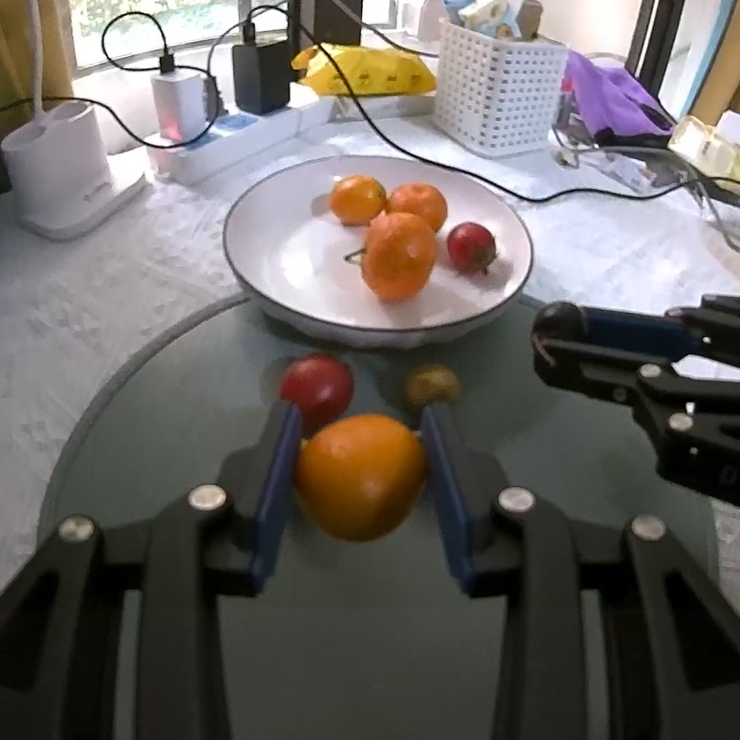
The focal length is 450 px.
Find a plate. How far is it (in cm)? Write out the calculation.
Position in the image: (286, 247)
Opposite edges: (224, 249), (532, 254)
Size in the image = sqrt((532 - 224)**2 + (254 - 249)**2) = 308 px
Actual size ~ 17.1 cm
Distance from the camera = focal length * actual size / size in the image = 450 * 17.1 / 308 = 25.0 cm
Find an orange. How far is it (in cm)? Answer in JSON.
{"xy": [362, 470], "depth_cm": 9.8}
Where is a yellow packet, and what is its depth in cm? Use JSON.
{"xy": [370, 70], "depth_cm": 40.4}
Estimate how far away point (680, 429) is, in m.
0.091
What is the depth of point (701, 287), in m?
0.275
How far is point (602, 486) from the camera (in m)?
0.172
